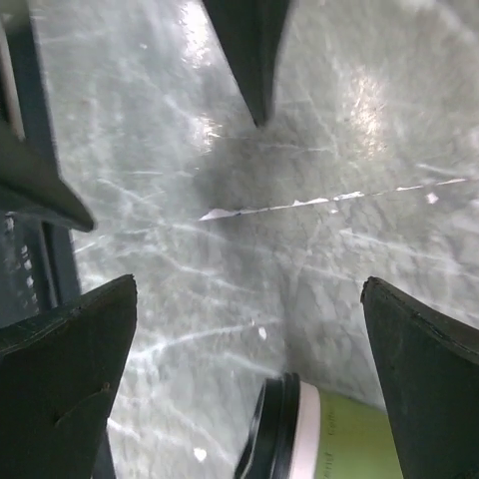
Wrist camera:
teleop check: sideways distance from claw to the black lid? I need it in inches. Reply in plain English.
The side-to-side move that centers the gripper on the black lid is 0.3 inches to the right.
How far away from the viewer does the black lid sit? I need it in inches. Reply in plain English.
The estimated depth of the black lid from the camera is 7.8 inches.
